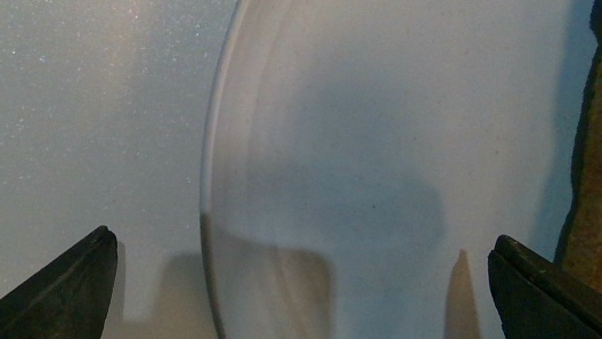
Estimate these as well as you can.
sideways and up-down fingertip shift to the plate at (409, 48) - right: 0.028 meters, up: 0.036 meters
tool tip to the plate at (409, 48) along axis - 0.031 meters
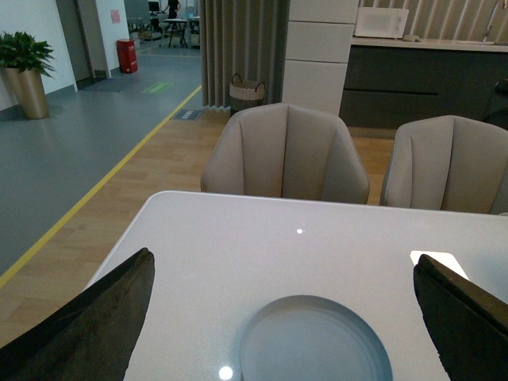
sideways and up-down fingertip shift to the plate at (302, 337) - right: 0.063 meters, down: 0.341 meters
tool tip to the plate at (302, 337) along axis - 0.217 meters
